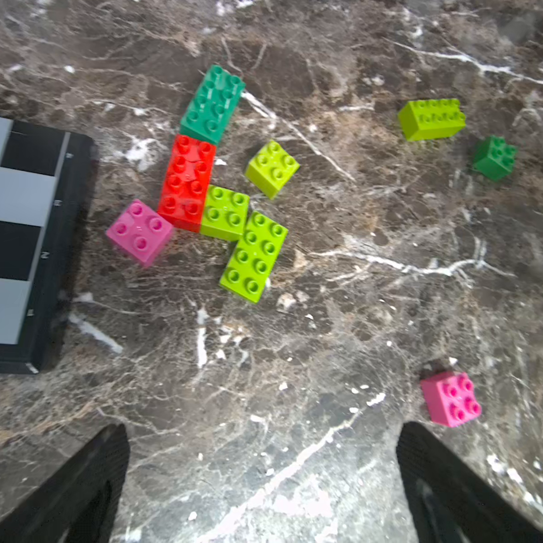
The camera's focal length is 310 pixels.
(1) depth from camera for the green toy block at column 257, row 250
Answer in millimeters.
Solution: 238 millimeters
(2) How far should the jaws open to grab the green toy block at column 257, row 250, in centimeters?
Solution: 3.2 centimeters
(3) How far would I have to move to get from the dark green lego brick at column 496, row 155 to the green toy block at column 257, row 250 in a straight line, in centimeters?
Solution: 28.5 centimeters
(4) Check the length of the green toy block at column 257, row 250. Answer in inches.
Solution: 2.5 inches
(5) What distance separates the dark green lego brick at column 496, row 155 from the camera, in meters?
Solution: 0.323 meters
